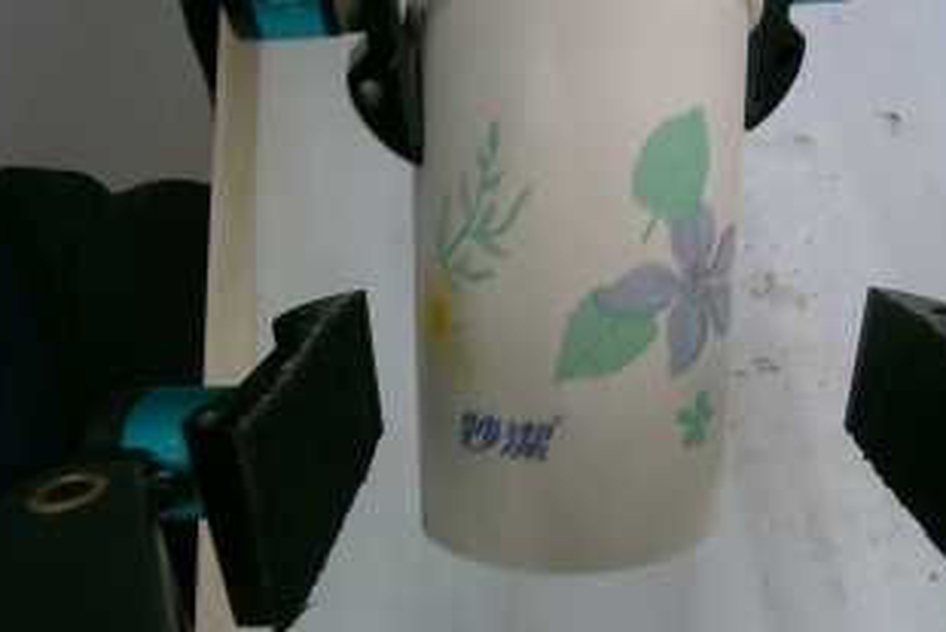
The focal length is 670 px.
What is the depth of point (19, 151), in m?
0.881
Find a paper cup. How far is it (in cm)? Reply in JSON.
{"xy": [572, 288], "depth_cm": 8.8}
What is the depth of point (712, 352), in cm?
9.7
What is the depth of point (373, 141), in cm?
23.8
